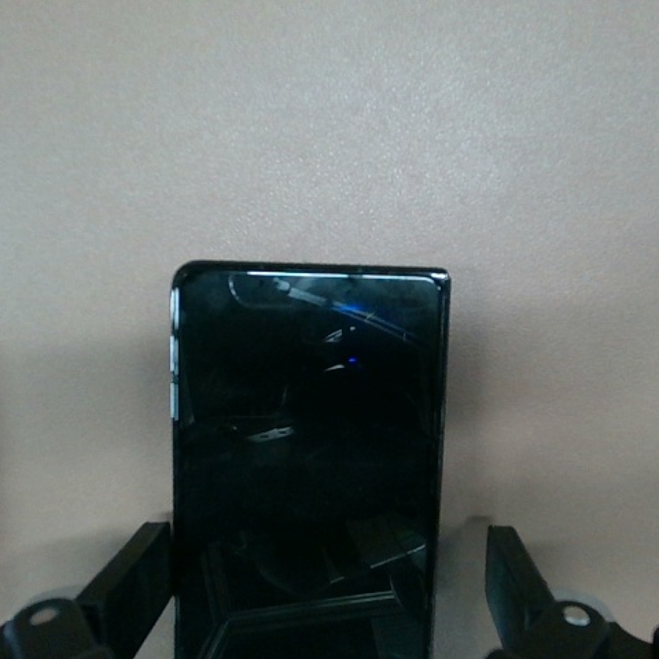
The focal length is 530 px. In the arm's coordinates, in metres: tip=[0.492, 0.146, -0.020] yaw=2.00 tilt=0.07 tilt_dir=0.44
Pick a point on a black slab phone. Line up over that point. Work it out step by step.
Black slab phone: at (310, 367)
Spot straight below the gripper: (332, 536)
Gap right in the image: about -0.002 m
Gap up in the image: about 0.059 m
Image right, in the arm's axes = (cos(yaw), sin(yaw)) = (cos(2.00), sin(2.00)) = (-0.416, 0.909)
Image up, in the arm's axes = (-sin(yaw), cos(yaw)) = (-0.909, -0.416)
Move = gap right * image right + gap up * image up = -0.002 * (-0.416, 0.909) + 0.059 * (-0.909, -0.416) = (-0.053, -0.026) m
Target = tip + move = (0.492, 0.146) + (-0.053, -0.026) = (0.439, 0.120) m
Length of the move = sqrt((-0.053)^2 + (-0.026)^2) = 0.059 m
Lined up before the move (within 0.02 m)? 0.059 >= 0.02, so no
